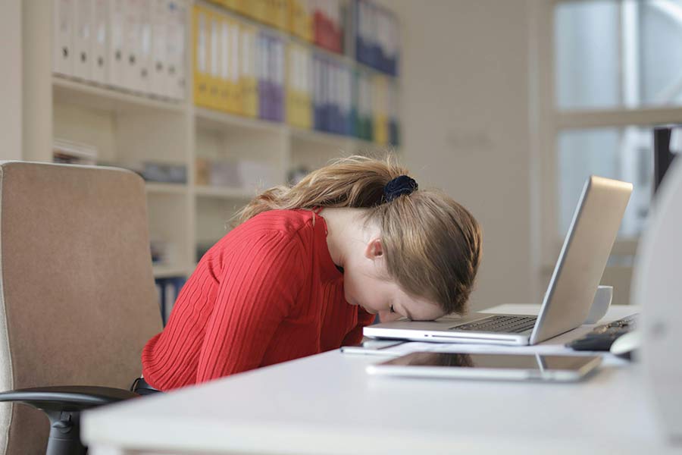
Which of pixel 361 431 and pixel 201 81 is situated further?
pixel 201 81

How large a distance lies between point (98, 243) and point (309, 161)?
9.08 ft

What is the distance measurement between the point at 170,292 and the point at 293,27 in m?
1.48

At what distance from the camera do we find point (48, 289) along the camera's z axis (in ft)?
4.55

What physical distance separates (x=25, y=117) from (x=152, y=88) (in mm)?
571

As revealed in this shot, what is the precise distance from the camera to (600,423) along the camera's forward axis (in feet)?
1.94

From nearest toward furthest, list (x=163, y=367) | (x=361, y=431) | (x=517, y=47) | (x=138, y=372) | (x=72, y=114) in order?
(x=361, y=431)
(x=163, y=367)
(x=138, y=372)
(x=72, y=114)
(x=517, y=47)

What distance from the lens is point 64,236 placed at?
144 cm

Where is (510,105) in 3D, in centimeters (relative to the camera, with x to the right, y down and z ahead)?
(99, -71, 476)

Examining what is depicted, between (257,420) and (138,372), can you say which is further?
(138,372)

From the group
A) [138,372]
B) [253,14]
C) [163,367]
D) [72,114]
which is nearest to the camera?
[163,367]

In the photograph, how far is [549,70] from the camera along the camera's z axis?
483 centimetres

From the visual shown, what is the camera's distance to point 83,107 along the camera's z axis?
2.88 meters

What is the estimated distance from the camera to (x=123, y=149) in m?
3.06

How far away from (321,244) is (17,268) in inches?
19.7

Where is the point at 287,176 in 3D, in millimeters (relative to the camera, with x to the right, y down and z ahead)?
(-246, -235, 3750)

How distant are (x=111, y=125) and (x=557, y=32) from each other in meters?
2.92

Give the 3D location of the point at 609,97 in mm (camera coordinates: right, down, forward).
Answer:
(1573, -761, 4777)

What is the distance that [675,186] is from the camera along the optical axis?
1.68 feet

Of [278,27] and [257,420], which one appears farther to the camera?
[278,27]

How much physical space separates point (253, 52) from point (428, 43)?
182cm

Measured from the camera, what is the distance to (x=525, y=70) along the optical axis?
187 inches

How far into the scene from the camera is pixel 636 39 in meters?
4.74
